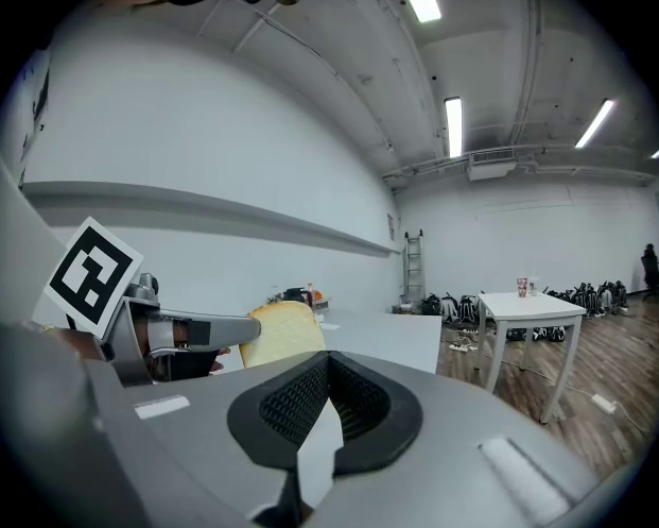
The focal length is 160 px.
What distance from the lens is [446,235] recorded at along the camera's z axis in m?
2.674

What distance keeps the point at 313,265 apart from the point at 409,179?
9.723 feet

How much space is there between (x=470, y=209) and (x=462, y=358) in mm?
2647

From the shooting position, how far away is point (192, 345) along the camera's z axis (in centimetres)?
9.7

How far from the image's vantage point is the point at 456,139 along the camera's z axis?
4.777 feet

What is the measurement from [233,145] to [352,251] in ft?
4.995

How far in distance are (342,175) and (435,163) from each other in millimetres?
2156

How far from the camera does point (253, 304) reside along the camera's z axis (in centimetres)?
93.3

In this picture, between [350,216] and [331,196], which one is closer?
[331,196]

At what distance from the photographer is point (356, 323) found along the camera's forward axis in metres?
0.862

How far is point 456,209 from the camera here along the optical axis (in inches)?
100.61

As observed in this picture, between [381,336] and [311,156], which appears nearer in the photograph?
[381,336]

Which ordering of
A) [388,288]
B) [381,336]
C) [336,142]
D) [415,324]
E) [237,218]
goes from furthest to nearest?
[388,288] > [336,142] > [237,218] > [415,324] > [381,336]

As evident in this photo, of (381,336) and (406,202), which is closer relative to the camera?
(381,336)

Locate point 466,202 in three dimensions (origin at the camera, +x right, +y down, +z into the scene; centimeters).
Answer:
(263.8, -120.3, 243.5)

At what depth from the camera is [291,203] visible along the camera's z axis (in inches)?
42.37

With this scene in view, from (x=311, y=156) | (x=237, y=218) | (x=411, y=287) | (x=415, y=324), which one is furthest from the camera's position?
(x=411, y=287)

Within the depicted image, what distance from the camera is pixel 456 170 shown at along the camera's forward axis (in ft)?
8.069

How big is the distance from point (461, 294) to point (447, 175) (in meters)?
2.408

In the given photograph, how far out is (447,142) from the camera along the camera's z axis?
185.6cm

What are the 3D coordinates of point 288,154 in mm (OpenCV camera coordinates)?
(-316, -836, 1075)

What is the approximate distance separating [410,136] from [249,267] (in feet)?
9.328

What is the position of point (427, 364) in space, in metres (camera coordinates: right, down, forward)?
(0.285, 0.294, 0.379)
